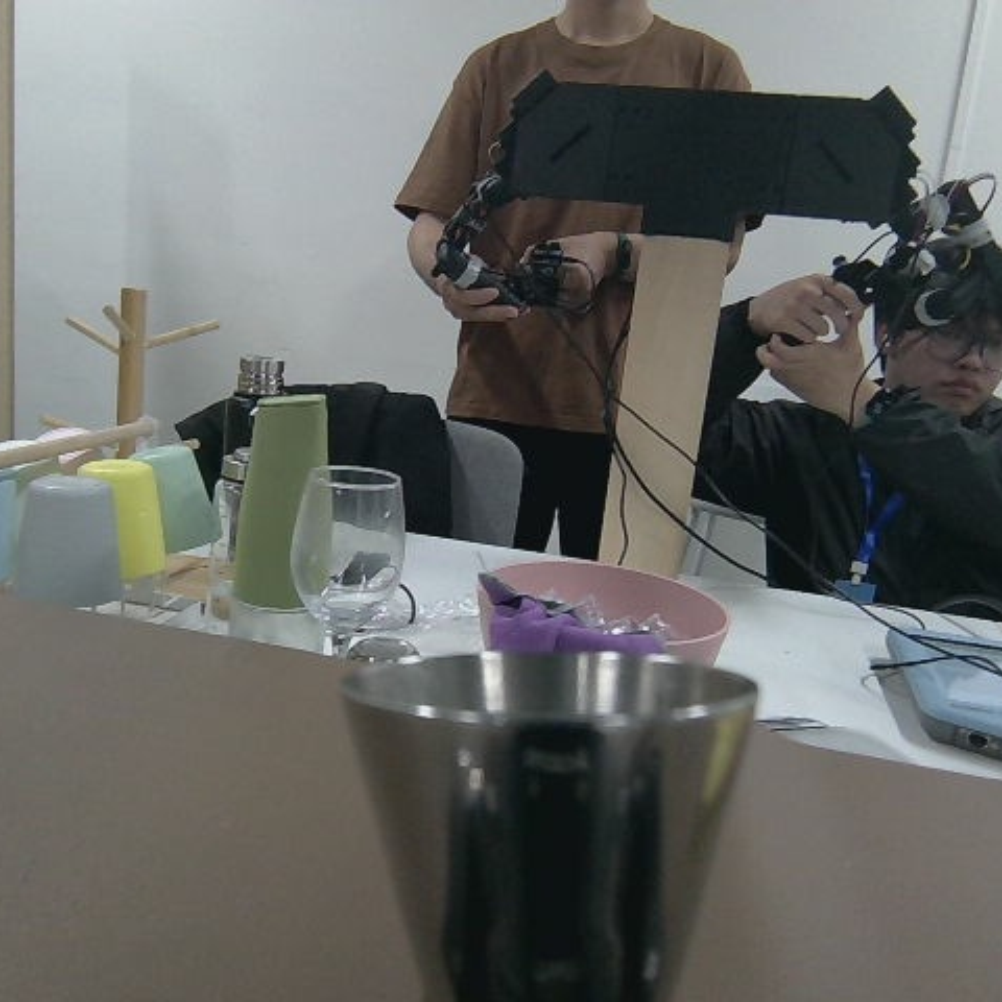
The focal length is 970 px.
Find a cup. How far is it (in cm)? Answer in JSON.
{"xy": [547, 788], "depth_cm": 14.8}
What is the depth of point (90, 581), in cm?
68.7
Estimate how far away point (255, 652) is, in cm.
56.6
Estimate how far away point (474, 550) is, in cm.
120.9
